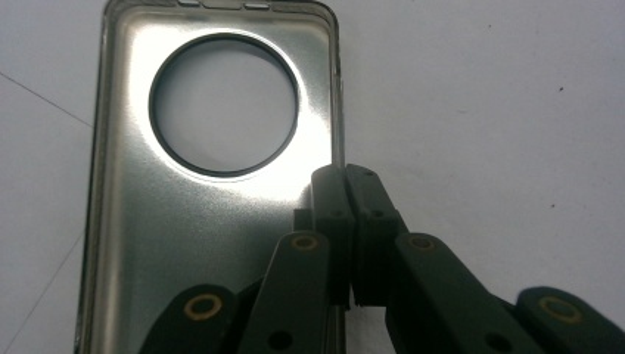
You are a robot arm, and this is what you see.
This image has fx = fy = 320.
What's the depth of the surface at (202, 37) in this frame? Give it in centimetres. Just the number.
11
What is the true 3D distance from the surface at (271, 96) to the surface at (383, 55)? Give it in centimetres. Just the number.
5
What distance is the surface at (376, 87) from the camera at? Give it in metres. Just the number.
0.12
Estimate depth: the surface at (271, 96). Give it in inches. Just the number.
5
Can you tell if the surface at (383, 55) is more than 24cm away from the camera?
no
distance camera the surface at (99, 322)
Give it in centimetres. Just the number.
9
